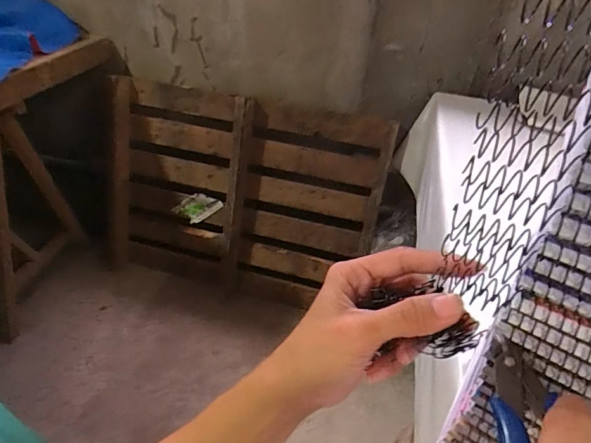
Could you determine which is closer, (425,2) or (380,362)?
(380,362)

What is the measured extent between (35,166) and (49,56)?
1.451 feet

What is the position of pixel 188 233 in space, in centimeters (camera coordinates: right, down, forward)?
(-40.3, 4.7, 152.1)

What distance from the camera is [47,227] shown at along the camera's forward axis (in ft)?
5.11

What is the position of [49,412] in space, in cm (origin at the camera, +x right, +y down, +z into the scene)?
(-70.3, 54.8, 113.2)

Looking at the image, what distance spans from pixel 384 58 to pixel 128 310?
1.19 meters

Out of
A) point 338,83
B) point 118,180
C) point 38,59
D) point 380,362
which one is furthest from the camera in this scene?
point 118,180

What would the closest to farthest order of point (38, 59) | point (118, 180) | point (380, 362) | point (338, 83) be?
point (380, 362) < point (38, 59) < point (338, 83) < point (118, 180)

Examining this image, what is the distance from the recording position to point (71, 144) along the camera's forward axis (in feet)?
5.00

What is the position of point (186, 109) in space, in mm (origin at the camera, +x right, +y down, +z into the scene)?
(-361, -368, 1369)

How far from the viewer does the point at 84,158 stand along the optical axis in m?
1.56

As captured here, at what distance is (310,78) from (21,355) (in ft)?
4.08

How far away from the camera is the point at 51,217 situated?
1531 mm

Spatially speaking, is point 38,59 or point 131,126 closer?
point 38,59

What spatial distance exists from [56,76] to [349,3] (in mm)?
825

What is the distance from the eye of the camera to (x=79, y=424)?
1.12 m

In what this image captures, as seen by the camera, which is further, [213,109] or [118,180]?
[118,180]

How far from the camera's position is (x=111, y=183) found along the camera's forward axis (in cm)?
154.6

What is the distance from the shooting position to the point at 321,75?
128.3 centimetres

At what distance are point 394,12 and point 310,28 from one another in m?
0.25

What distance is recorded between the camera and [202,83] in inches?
52.85

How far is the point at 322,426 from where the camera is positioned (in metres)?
1.17

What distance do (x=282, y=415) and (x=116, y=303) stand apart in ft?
4.56
